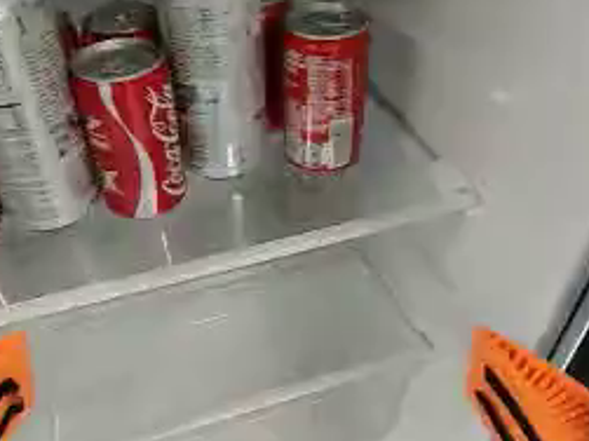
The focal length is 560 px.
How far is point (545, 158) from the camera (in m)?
0.31
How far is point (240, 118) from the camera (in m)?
0.37
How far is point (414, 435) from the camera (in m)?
0.56
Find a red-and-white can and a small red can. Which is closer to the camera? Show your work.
Red-and-white can: at (325, 34), depth ≈ 34.5 cm
Small red can: at (120, 76), depth ≈ 31.3 cm
Compare the depths: 31.3 < 34.5
Closer to the camera: small red can
